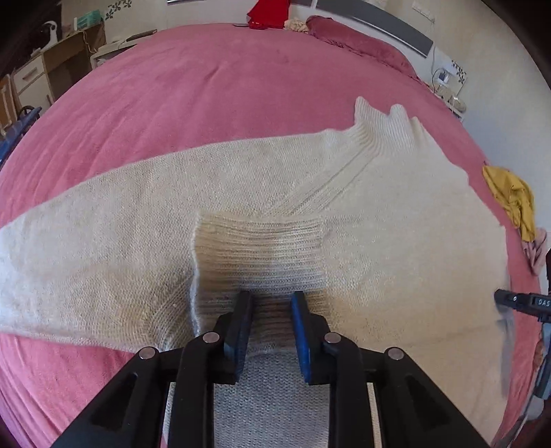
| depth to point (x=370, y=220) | 164 millimetres |
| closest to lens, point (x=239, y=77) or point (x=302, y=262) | point (x=302, y=262) |
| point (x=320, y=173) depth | 172 millimetres |
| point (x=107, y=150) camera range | 175 millimetres |
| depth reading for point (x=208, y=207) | 152 millimetres |
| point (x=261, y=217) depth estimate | 157 millimetres |
